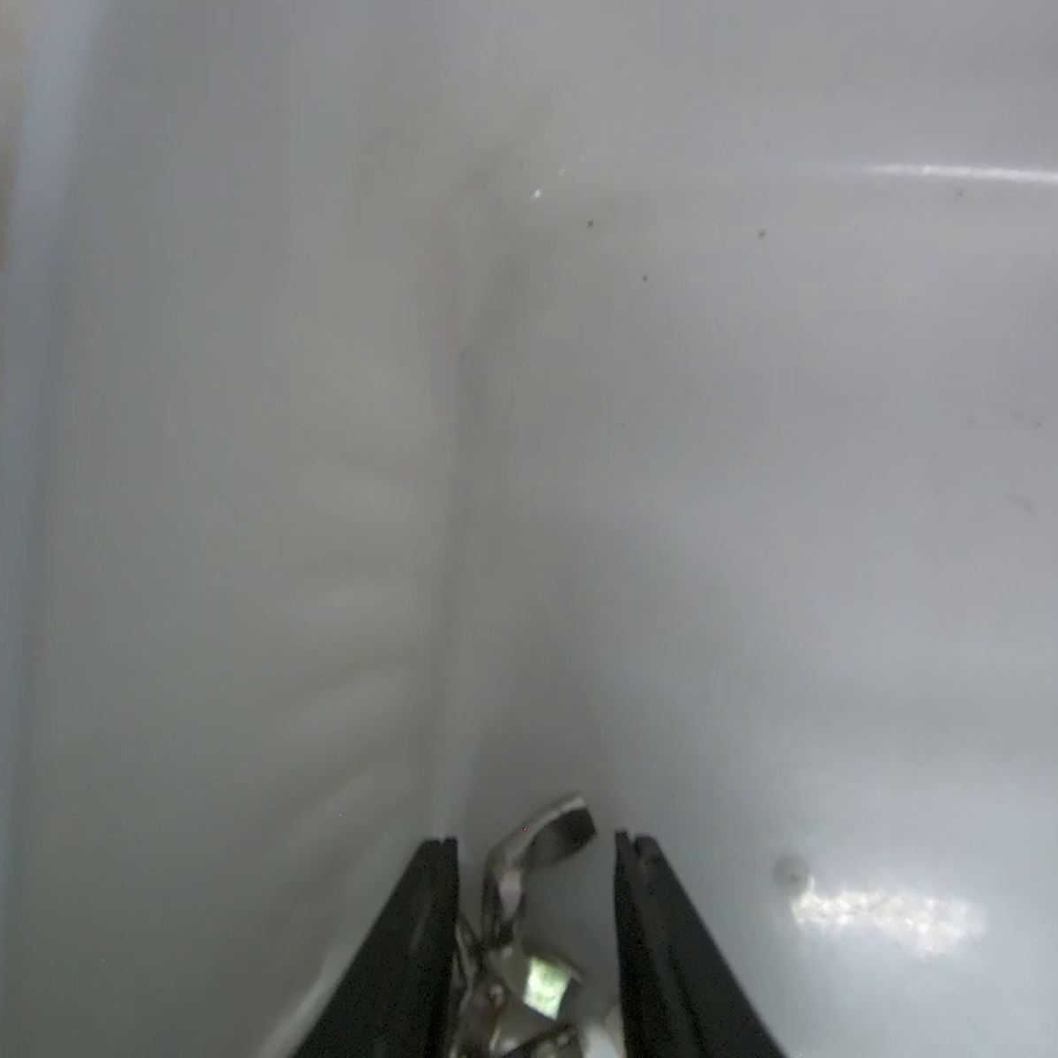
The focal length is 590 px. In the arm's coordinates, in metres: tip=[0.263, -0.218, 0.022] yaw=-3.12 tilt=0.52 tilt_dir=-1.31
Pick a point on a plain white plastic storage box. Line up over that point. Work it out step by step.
Plain white plastic storage box: pixel (740, 416)
Spot straight below the gripper: (559, 840)
Error right in the image: about 0.030 m
Error up in the image: about 0.067 m
Image right, in the arm's axes = (cos(yaw), sin(yaw)) = (cos(-3.12), sin(-3.12)) = (-1.000, -0.022)
Image up, in the arm's axes = (-sin(yaw), cos(yaw)) = (0.022, -1.000)
Move = error right * image right + error up * image up = 0.030 * (-1.000, -0.022) + 0.067 * (0.022, -1.000) = (-0.029, -0.068) m
New position = tip + move = (0.263, -0.218) + (-0.029, -0.068) = (0.234, -0.286) m
Length of the move = sqrt((-0.029)^2 + (-0.068)^2) = 0.074 m
Lined up before moving (within 0.02 m)? 0.074 >= 0.02, so no
